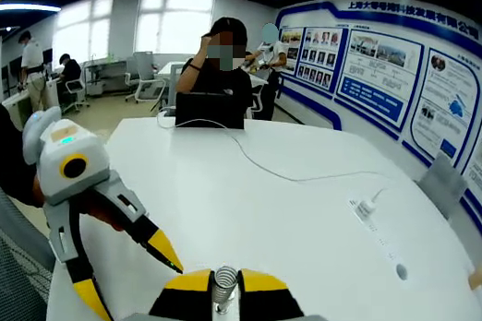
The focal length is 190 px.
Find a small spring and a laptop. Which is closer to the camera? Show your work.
Small spring: pixel (226, 276), depth ≈ 11.9 cm
Laptop: pixel (222, 108), depth ≈ 57.1 cm
Depths: 11.9 < 57.1
Closer to the camera: small spring
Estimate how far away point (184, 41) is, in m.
3.473
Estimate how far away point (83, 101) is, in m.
3.046
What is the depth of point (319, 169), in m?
0.495
